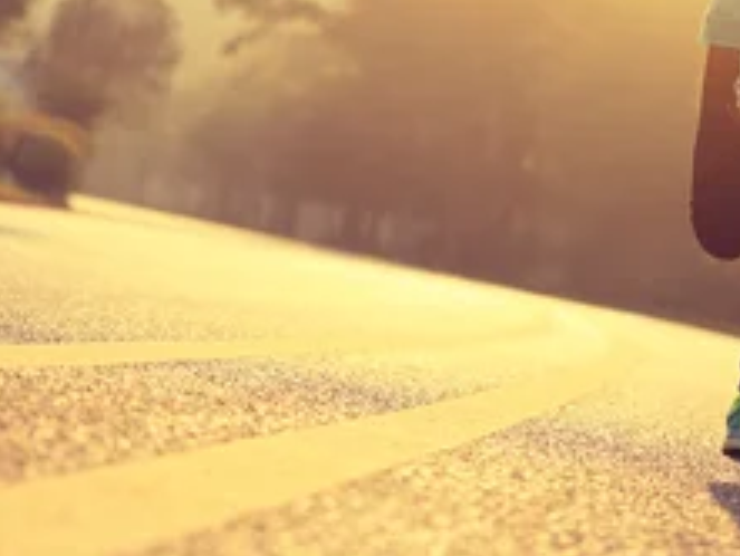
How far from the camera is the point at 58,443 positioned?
2.98 metres

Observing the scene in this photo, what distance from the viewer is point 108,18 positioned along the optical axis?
188 feet

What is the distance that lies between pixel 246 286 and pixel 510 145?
45639mm

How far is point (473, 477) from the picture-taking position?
11.7 feet

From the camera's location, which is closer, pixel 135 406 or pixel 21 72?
pixel 135 406

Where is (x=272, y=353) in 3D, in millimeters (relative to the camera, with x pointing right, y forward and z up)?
(-301, 5687, -233)

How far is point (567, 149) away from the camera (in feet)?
182

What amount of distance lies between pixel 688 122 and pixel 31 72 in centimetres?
2202

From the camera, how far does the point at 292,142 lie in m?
66.4

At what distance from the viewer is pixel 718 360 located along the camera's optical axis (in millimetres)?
13656

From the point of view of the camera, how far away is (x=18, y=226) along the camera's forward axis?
15.1 metres

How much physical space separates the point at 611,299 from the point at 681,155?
1027cm

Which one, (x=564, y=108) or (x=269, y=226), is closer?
(x=564, y=108)

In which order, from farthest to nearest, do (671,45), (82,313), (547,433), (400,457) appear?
(671,45) → (82,313) → (547,433) → (400,457)

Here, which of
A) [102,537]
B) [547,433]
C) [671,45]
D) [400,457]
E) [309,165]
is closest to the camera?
[102,537]

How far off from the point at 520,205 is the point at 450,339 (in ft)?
163

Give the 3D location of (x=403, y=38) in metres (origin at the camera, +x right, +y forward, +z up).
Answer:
(0.99, 55.73, 7.17)

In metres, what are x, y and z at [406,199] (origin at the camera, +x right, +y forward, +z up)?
(1.19, 60.47, 2.56)

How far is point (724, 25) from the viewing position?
5.39 metres

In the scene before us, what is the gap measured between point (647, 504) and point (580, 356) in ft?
19.2

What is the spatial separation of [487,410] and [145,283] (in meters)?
4.13

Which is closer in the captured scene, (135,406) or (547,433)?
(135,406)

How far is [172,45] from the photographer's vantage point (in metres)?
68.6
